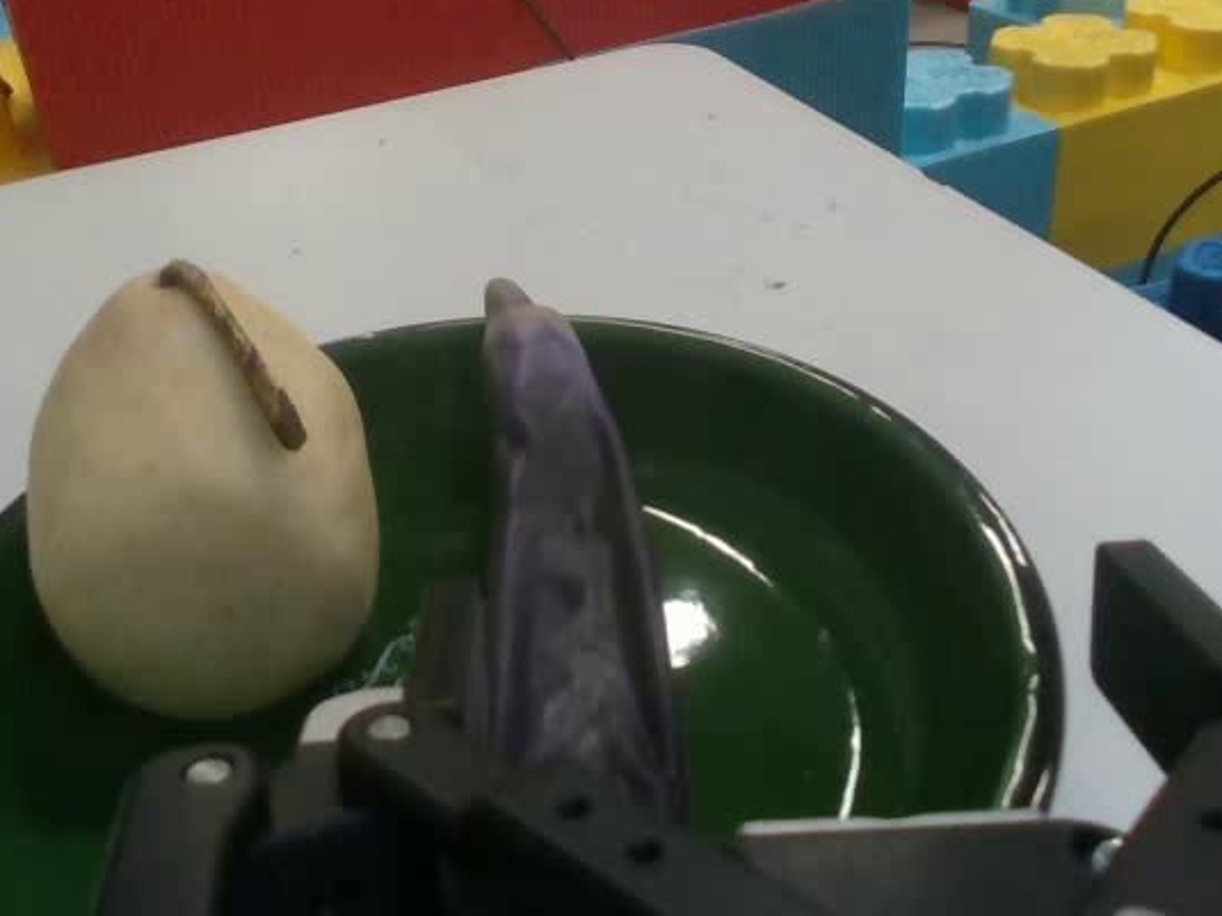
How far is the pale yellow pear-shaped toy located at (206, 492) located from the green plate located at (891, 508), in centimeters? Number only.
14.4
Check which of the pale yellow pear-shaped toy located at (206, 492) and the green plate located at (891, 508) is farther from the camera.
green plate
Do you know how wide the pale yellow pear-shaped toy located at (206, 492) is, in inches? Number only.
2.6
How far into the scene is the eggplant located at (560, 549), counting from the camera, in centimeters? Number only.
26.9
